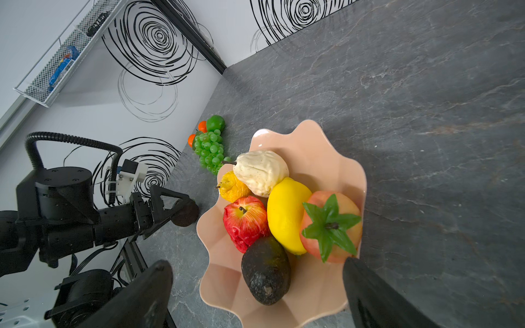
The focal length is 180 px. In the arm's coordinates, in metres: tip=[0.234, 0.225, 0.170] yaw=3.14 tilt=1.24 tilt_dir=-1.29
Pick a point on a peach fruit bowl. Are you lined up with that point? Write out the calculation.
Peach fruit bowl: pixel (314, 298)
Where the gripper would land, going straight down: (331, 287)
Offset right in the picture ~ -0.024 m
Offset up in the picture ~ -0.006 m
Picture right, in the arm's axes = (cos(yaw), sin(yaw)) = (cos(3.14), sin(3.14)) = (-1.000, 0.002)
Picture up, in the arm's axes = (-sin(yaw), cos(yaw)) = (-0.002, -1.000)
Move = offset right * picture right + offset up * picture up = -0.024 * (-1.000, 0.002) + (-0.006) * (-0.002, -1.000) = (0.024, 0.006) m
Target = tip + move = (0.234, 0.225) + (0.024, 0.006) = (0.258, 0.231) m
Distance to move = sqrt(0.024**2 + 0.006**2) = 0.025 m
Lined up (within 0.02 m)? 0.025 >= 0.02, so no
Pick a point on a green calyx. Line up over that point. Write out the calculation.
Green calyx: pixel (329, 227)
Where the gripper would land, going straight down: (331, 287)
Offset right in the picture ~ 0.022 m
Offset up in the picture ~ 0.032 m
Picture right, in the arm's axes = (cos(yaw), sin(yaw)) = (cos(3.14), sin(3.14)) = (-1.000, 0.002)
Picture up, in the arm's axes = (-sin(yaw), cos(yaw)) = (-0.002, -1.000)
Move = offset right * picture right + offset up * picture up = 0.022 * (-1.000, 0.002) + 0.032 * (-0.002, -1.000) = (-0.022, -0.032) m
Target = tip + move = (0.234, 0.225) + (-0.022, -0.032) = (0.212, 0.193) m
Distance to move = sqrt((-0.022)**2 + (-0.032)**2) = 0.039 m
Lined up already (within 0.02 m)? 0.039 >= 0.02, so no
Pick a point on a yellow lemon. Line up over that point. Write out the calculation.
Yellow lemon: pixel (290, 193)
Where the gripper would land, going straight down: (331, 287)
Offset right in the picture ~ -0.021 m
Offset up in the picture ~ 0.091 m
Picture right, in the arm's axes = (cos(yaw), sin(yaw)) = (cos(3.14), sin(3.14)) = (-1.000, 0.002)
Picture up, in the arm's axes = (-sin(yaw), cos(yaw)) = (-0.002, -1.000)
Move = offset right * picture right + offset up * picture up = -0.021 * (-1.000, 0.002) + 0.091 * (-0.002, -1.000) = (0.021, -0.091) m
Target = tip + move = (0.234, 0.225) + (0.021, -0.091) = (0.255, 0.134) m
Distance to move = sqrt(0.021**2 + (-0.091)**2) = 0.093 m
Lined up already (within 0.02 m)? 0.093 >= 0.02, so no
